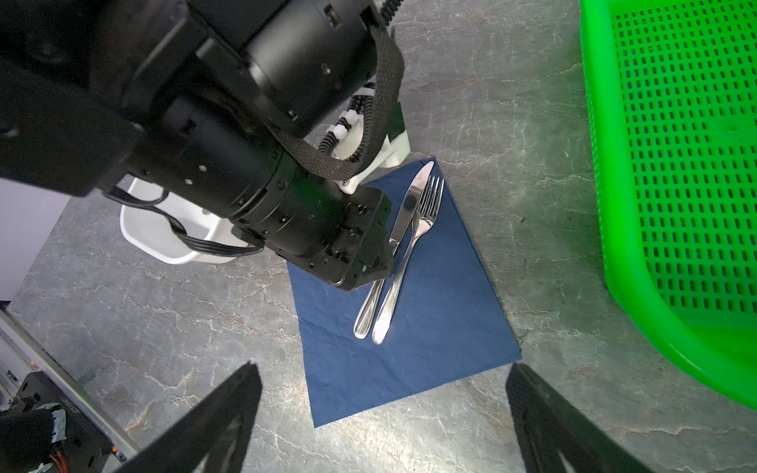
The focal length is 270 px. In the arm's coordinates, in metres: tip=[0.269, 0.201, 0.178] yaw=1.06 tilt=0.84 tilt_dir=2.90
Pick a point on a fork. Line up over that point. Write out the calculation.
Fork: pixel (424, 217)
Going straight down, the gripper lands at: (431, 346)
Gap right in the picture ≈ 0.000 m
Gap up in the picture ≈ 0.116 m
Picture right, in the arm's axes = (cos(yaw), sin(yaw)) = (cos(1.06), sin(1.06)) = (0.489, 0.872)
Picture up, in the arm's axes = (-sin(yaw), cos(yaw)) = (-0.872, 0.489)
Move = gap right · picture right + gap up · picture up = 0.000 · (0.489, 0.872) + 0.116 · (-0.872, 0.489) = (-0.101, 0.057) m
Target = tip + move = (0.269, 0.201) + (-0.101, 0.057) = (0.168, 0.258) m
Length of the move = √((-0.101)² + 0.057²) = 0.116 m
Lined up before the move (within 0.02 m)? 0.116 ≥ 0.02, so no
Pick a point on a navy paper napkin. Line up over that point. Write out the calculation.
Navy paper napkin: pixel (450, 339)
Going straight down, the gripper lands at: (431, 346)
Gap right in the picture ≈ 0.018 m
Gap up in the picture ≈ 0.005 m
Picture right, in the arm's axes = (cos(yaw), sin(yaw)) = (cos(1.06), sin(1.06)) = (0.489, 0.872)
Picture up, in the arm's axes = (-sin(yaw), cos(yaw)) = (-0.872, 0.489)
Move = gap right · picture right + gap up · picture up = 0.018 · (0.489, 0.872) + 0.005 · (-0.872, 0.489) = (0.004, 0.018) m
Target = tip + move = (0.269, 0.201) + (0.004, 0.018) = (0.273, 0.219) m
Length of the move = √(0.004² + 0.018²) = 0.018 m
Lined up before the move (within 0.02 m)? 0.018 < 0.02, so yes
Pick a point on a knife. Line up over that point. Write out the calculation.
Knife: pixel (364, 321)
Going straight down, the gripper lands at: (431, 346)
Gap right in the picture ≈ -0.066 m
Gap up in the picture ≈ 0.022 m
Picture right, in the arm's axes = (cos(yaw), sin(yaw)) = (cos(1.06), sin(1.06)) = (0.489, 0.872)
Picture up, in the arm's axes = (-sin(yaw), cos(yaw)) = (-0.872, 0.489)
Move = gap right · picture right + gap up · picture up = -0.066 · (0.489, 0.872) + 0.022 · (-0.872, 0.489) = (-0.051, -0.047) m
Target = tip + move = (0.269, 0.201) + (-0.051, -0.047) = (0.218, 0.154) m
Length of the move = √((-0.051)² + (-0.047)²) = 0.069 m
Lined up before the move (within 0.02 m)? 0.069 ≥ 0.02, so no
